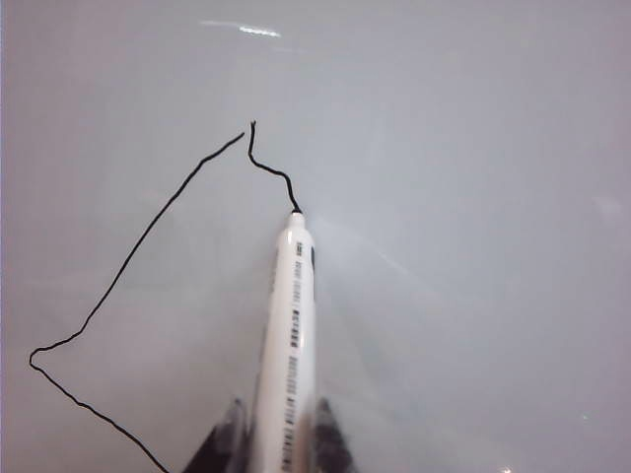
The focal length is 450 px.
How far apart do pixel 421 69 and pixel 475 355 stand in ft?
0.386

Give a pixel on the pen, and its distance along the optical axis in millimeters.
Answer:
[288,346], 112 millimeters

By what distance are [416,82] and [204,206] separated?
112 millimetres

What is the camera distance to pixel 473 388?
17.6 cm

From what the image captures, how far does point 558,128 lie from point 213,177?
0.149 m

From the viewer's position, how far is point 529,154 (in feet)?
0.571

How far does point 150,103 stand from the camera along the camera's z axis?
0.224m

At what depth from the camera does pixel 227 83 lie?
0.689ft

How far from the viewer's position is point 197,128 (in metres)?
0.216

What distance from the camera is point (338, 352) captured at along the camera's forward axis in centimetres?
18.9

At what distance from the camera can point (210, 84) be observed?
0.699 feet

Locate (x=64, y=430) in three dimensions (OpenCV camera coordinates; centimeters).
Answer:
(-14.0, 10.7, 24.6)

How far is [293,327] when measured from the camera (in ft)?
0.387

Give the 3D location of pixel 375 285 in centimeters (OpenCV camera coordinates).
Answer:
(2.3, 2.2, 19.3)
